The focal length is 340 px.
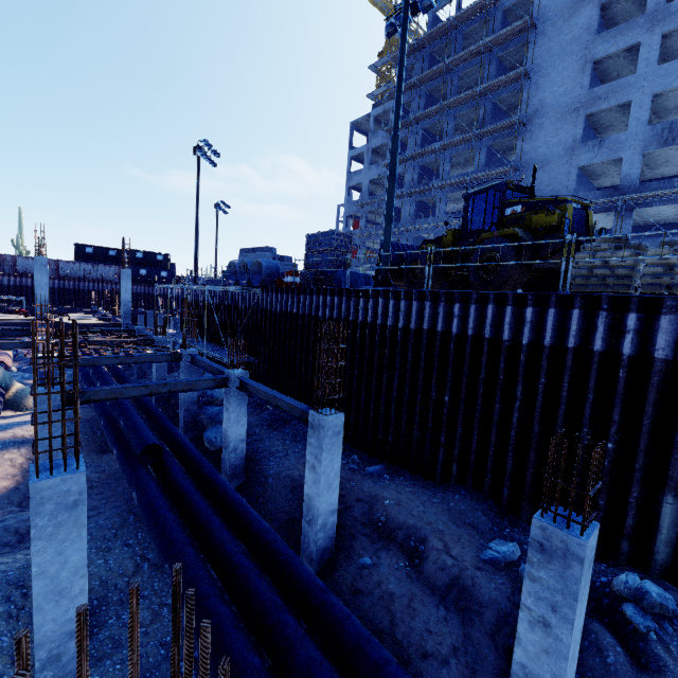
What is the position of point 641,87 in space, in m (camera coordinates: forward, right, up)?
(24.64, 21.98, 18.29)

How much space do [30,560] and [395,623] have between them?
8.80 m

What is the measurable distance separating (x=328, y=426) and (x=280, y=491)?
485cm

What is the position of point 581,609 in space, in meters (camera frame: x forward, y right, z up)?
(4.36, 3.11, -3.48)

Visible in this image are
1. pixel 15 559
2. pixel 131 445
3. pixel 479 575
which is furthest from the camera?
pixel 131 445

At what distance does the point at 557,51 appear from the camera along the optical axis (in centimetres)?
2852

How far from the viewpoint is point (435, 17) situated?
126ft

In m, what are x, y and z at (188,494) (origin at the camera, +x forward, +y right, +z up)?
(9.21, -4.10, -4.22)

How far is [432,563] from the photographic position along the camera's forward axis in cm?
763

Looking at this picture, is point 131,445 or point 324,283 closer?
point 131,445

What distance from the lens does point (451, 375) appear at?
10250 millimetres

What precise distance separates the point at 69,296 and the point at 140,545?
45.5 metres

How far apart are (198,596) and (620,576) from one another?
26.0ft

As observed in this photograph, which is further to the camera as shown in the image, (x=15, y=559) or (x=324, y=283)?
(x=324, y=283)

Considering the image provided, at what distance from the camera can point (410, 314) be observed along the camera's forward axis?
1149cm

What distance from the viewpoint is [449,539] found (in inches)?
323

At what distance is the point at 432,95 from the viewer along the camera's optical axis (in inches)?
1565

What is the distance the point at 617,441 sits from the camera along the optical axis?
735 centimetres

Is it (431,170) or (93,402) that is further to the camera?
(431,170)

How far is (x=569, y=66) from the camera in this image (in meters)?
27.9

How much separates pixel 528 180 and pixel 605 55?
9.50 metres

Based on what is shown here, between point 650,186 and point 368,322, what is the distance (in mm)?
26380

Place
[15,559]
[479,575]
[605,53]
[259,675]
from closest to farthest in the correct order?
1. [259,675]
2. [479,575]
3. [15,559]
4. [605,53]
